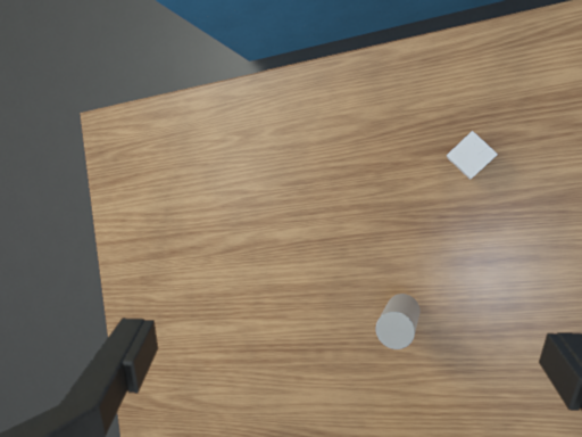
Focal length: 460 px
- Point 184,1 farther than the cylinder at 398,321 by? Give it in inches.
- 16.8 inches.
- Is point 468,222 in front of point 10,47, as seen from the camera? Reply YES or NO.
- YES.
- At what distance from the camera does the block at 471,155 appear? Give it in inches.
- 16.6 inches.
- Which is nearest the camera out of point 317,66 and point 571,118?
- Point 571,118.
